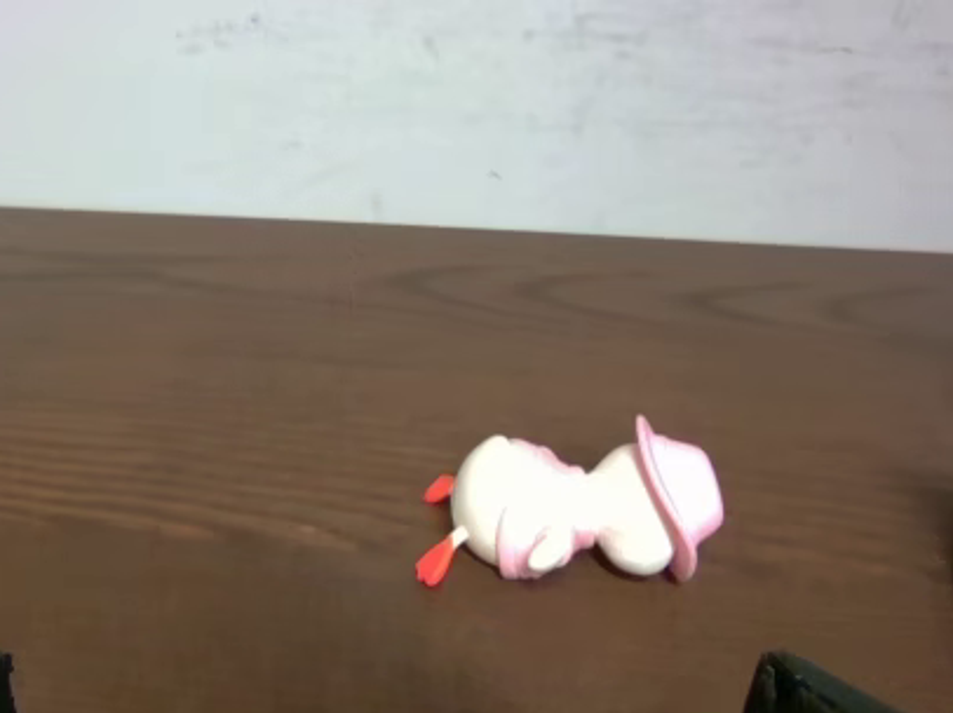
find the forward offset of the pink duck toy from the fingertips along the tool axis approx. 0.183 m
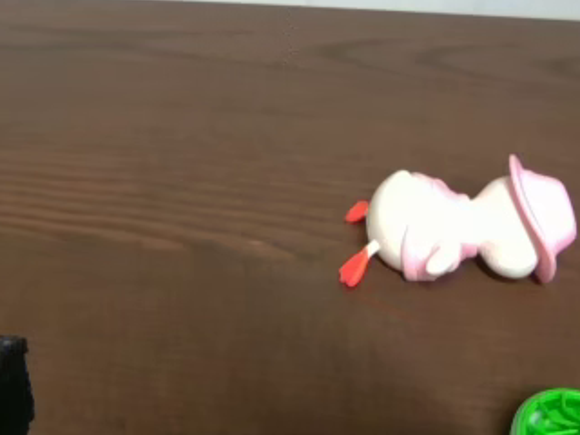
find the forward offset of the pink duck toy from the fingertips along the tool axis approx. 0.183 m
